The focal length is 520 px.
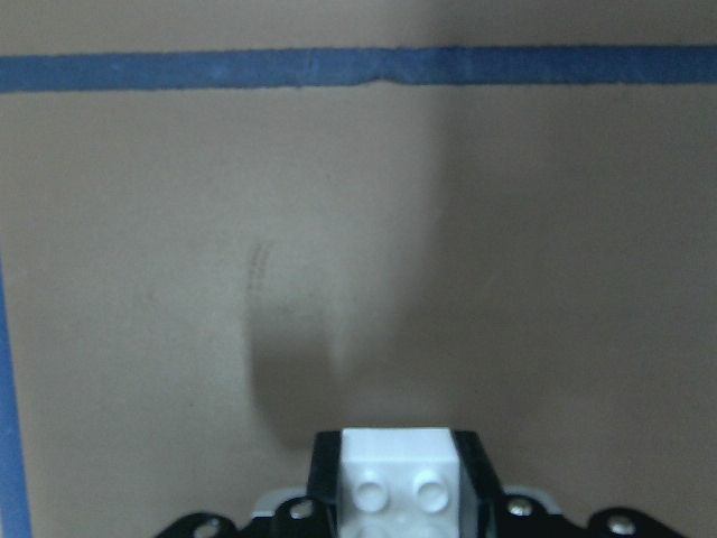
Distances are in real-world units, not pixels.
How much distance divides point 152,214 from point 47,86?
4.9cm

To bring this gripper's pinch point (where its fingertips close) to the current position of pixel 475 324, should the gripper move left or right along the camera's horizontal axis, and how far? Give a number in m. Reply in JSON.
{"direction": "right", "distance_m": 0.023}

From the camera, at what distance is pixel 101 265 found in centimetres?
16.4

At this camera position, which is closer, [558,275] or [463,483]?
[463,483]

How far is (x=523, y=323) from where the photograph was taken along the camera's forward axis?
16.2 cm

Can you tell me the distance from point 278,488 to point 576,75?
15.9 centimetres

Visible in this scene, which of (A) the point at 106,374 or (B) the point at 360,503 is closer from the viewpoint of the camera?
(B) the point at 360,503

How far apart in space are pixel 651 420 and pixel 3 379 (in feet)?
0.689

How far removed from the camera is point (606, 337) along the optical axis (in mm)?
162

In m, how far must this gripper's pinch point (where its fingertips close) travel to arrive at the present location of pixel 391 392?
0.020

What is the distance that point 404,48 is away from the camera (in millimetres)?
152

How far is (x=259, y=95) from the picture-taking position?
15.6 cm

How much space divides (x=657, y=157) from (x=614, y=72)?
0.092 feet

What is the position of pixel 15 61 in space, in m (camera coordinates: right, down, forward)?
(-0.105, -0.064, 0.156)

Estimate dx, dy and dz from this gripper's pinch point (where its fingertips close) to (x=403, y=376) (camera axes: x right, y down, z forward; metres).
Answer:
(0.001, -0.024, 0.006)

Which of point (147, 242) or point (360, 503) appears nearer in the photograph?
point (360, 503)

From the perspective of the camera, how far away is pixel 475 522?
12.3 cm

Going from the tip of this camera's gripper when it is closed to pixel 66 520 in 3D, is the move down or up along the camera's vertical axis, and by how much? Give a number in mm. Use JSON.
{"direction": "down", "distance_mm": 28}

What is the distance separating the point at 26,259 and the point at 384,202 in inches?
4.53

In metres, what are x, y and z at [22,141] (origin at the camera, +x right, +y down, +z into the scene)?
(-0.104, -0.040, 0.160)

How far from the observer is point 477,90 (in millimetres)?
153

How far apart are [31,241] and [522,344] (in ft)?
0.519

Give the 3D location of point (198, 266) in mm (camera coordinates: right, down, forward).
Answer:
(-51, -2, 163)

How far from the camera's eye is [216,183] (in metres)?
0.160

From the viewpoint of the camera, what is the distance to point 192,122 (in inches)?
6.19
